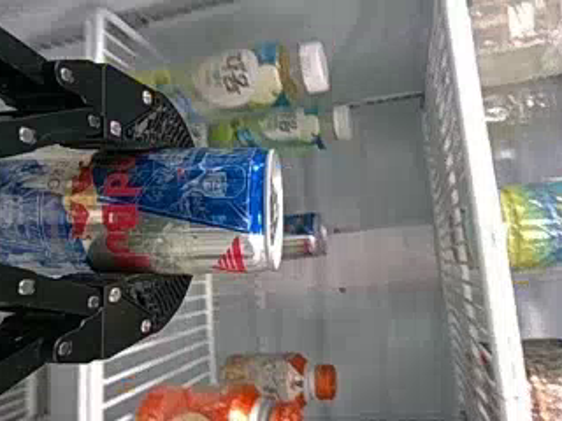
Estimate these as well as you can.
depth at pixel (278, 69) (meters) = 0.307
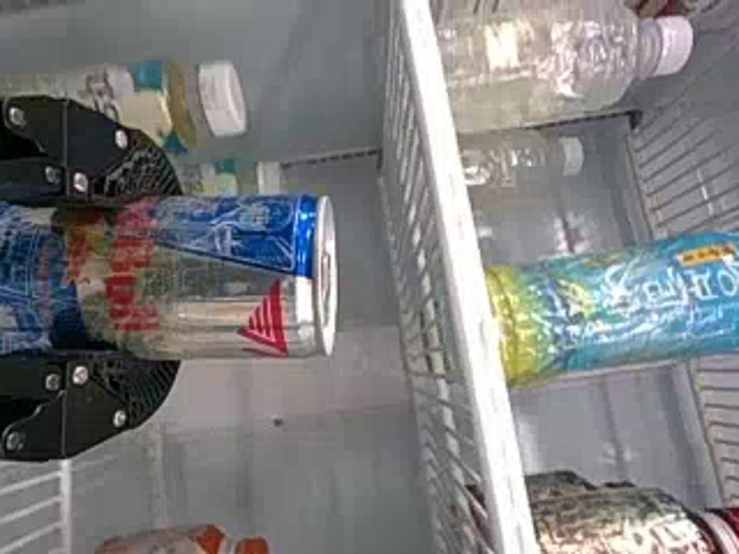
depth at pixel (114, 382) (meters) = 0.140
